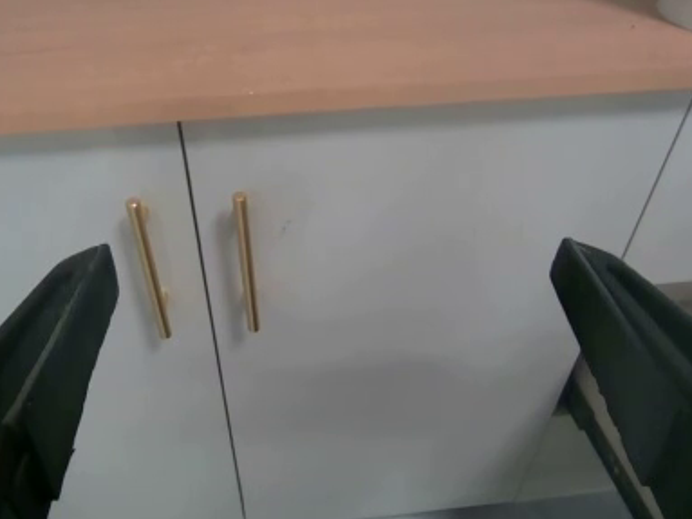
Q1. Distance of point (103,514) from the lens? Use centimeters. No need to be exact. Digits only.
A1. 72

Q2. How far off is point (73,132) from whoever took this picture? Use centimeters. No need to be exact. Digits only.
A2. 39

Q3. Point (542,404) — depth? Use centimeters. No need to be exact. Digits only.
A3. 74

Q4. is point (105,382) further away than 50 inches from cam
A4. no

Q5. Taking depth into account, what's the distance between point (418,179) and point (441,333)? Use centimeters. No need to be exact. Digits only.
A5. 20

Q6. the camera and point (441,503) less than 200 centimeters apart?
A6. yes

